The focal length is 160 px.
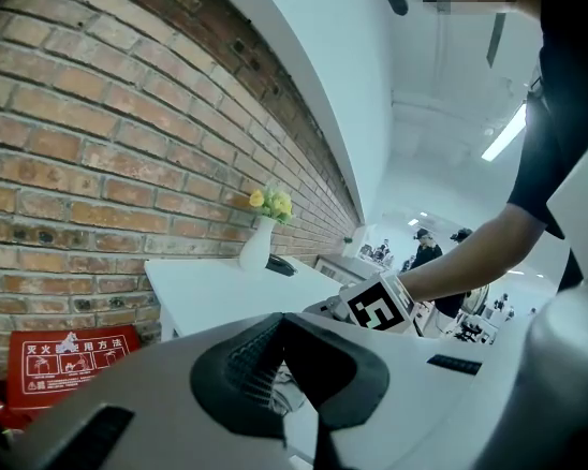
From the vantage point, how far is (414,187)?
2.743 metres

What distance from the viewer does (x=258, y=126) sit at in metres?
0.454

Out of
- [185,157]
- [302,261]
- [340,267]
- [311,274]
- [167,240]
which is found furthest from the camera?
[340,267]

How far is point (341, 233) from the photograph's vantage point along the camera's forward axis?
2.072 metres

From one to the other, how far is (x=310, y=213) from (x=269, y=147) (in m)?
0.562

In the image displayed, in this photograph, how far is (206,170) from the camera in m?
0.379

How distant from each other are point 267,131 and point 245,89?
0.158m

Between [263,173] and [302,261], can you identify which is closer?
[263,173]

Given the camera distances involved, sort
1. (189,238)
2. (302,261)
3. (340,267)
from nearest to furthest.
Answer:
(189,238)
(302,261)
(340,267)

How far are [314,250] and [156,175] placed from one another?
1.255 m

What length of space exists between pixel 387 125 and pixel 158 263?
8.325 ft

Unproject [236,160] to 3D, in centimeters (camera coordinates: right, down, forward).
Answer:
(-17.1, -22.8, 44.6)

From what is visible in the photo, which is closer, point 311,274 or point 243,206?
point 243,206

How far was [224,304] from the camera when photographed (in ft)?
1.062

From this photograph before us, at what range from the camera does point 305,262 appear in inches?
51.66

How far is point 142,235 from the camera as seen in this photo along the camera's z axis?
291 mm

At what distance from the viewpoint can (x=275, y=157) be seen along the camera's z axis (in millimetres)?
577

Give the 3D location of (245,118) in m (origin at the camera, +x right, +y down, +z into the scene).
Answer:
(-0.138, -0.346, 0.405)

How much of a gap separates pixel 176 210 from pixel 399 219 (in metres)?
4.911

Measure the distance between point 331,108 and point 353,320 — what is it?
2.227ft

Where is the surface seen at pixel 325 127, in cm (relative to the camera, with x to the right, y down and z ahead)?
(15.2, -49.3, 66.1)

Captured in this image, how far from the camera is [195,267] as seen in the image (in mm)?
405
